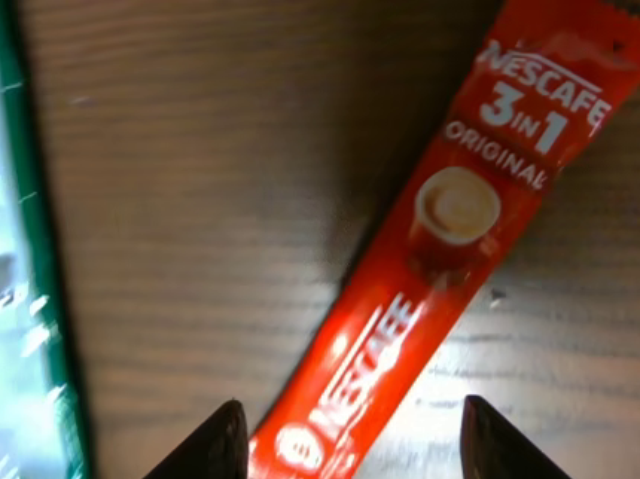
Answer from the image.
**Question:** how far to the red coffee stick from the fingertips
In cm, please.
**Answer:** Around 9.1 cm to the red coffee stick.

